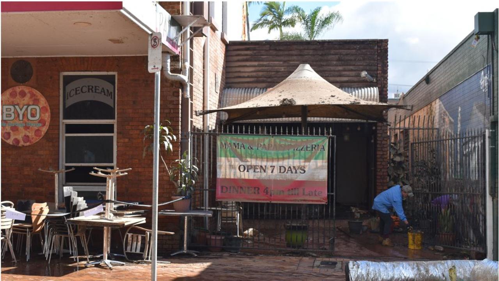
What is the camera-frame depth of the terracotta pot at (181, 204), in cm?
931.2
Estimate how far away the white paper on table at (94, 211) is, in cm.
804.7
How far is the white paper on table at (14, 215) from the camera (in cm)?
756.4
